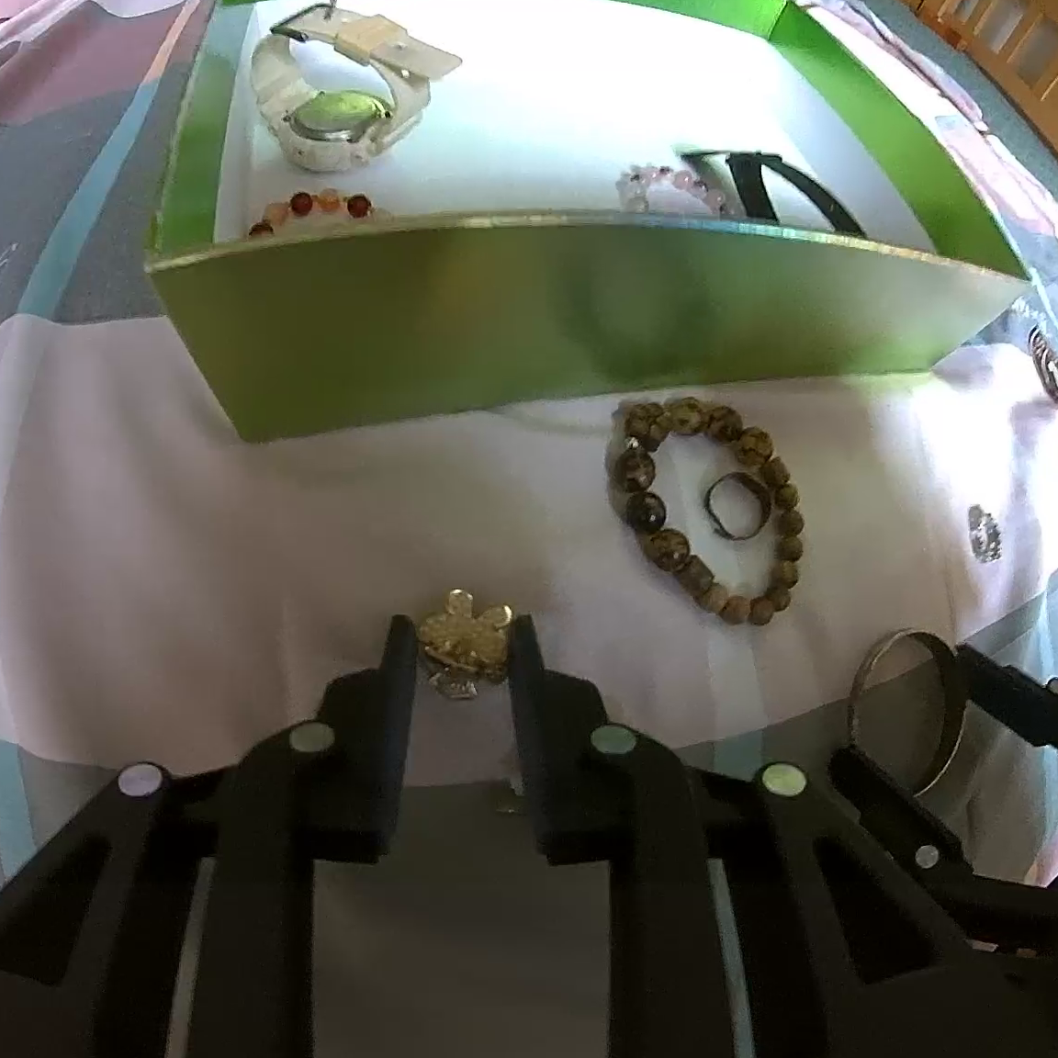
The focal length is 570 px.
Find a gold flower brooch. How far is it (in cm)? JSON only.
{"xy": [467, 634], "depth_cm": 12.9}
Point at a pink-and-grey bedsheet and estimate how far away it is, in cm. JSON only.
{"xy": [90, 549], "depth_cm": 12.8}
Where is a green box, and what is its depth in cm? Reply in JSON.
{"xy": [551, 338], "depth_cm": 12.3}
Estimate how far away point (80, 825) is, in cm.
5.1
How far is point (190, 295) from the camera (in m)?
0.084
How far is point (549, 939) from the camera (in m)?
0.109
